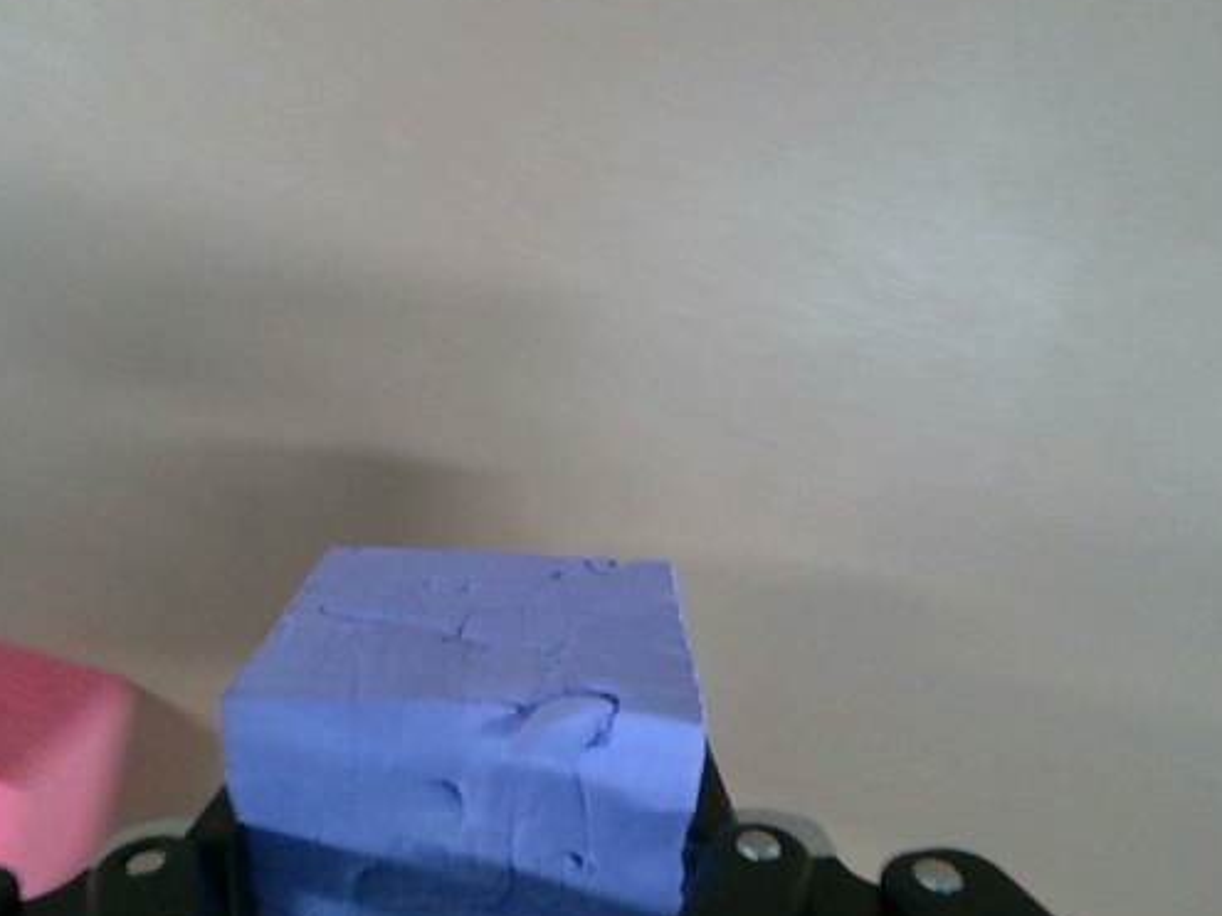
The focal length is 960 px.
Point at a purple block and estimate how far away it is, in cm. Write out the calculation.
Position in the image: (467, 732)
Edges: (228, 767), (702, 767)
Size in pixels = 702 - 228 = 474 px
Real size ≈ 6.0 cm
Distance from the camera = focal length * real size / size in pixels = 960 * 6.0 / 474 = 12.2 cm
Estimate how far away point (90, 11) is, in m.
0.257
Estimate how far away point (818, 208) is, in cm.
26.2
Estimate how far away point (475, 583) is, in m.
0.161
